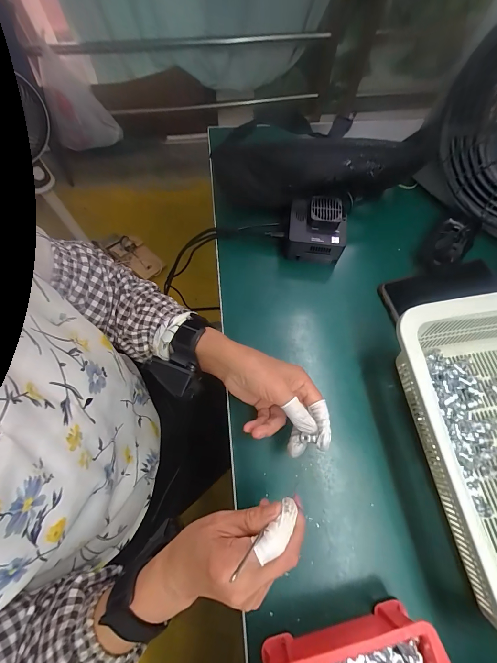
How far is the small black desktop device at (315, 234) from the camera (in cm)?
42.4
